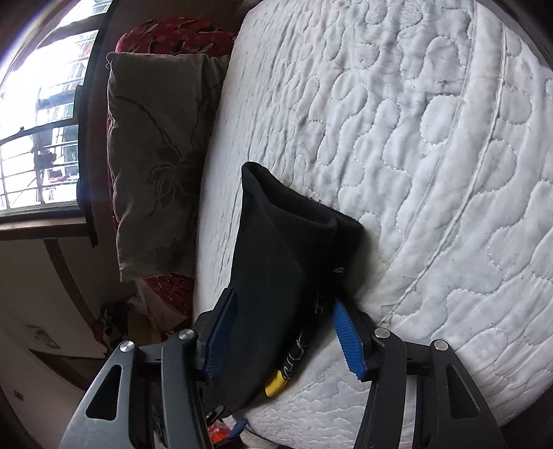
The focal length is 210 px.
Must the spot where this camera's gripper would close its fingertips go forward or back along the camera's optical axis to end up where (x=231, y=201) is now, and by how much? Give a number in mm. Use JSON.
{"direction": "forward", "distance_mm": 147}

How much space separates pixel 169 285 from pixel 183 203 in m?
0.422

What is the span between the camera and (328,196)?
12.3 centimetres

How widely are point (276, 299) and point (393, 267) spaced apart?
8.8 centimetres

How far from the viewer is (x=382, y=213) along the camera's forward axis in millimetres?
93

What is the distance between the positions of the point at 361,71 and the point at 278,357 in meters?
0.213

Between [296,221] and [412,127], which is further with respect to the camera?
[296,221]

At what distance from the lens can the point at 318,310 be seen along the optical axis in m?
0.128

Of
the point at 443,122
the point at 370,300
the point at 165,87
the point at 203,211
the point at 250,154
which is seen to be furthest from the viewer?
the point at 203,211

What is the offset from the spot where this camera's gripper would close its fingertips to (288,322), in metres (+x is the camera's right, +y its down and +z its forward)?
(0.004, 0.023, 0.009)

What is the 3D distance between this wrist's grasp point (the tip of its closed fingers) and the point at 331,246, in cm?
4.6

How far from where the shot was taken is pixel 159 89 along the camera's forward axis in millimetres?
264

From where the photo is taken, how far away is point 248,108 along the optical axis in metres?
0.225

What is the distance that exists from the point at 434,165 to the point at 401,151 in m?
0.018

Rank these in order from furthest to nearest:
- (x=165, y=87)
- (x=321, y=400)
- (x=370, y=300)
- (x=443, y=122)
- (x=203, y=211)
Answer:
(x=203, y=211) → (x=165, y=87) → (x=321, y=400) → (x=370, y=300) → (x=443, y=122)

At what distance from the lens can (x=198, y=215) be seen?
492mm

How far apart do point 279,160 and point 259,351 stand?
174 millimetres

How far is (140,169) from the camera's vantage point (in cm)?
34.9

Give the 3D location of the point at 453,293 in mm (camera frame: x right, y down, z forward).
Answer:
(70, 23, 62)

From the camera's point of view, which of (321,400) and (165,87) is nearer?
(321,400)

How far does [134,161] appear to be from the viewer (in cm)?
33.5

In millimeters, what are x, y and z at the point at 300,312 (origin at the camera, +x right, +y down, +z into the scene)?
(13, 49, 131)

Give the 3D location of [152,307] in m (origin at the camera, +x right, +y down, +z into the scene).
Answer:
(-0.570, 0.316, 0.779)

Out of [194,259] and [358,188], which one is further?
[194,259]

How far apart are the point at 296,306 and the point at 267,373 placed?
0.098 meters

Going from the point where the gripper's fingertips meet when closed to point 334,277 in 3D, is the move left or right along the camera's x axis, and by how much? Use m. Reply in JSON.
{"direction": "right", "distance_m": 0.029}

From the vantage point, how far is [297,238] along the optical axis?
0.115 m
